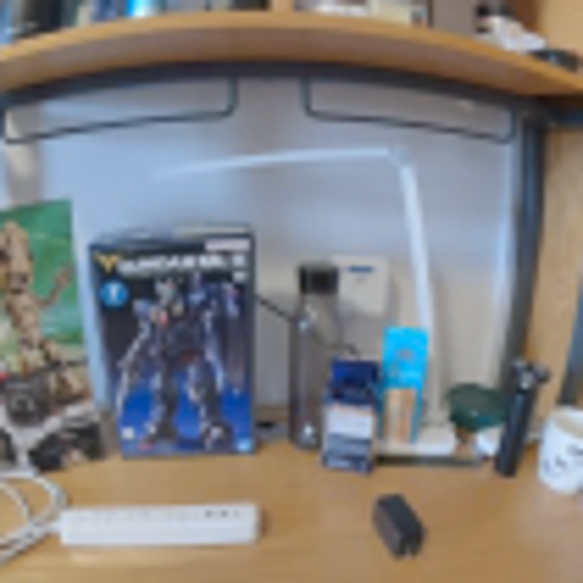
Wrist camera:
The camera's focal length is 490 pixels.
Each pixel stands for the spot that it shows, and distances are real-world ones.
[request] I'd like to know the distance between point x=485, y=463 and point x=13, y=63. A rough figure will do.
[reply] approximately 78 cm
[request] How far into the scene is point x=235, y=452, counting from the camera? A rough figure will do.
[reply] approximately 64 cm
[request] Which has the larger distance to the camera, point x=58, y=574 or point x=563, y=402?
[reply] point x=563, y=402
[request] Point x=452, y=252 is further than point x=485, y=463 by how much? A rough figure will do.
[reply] approximately 15 cm
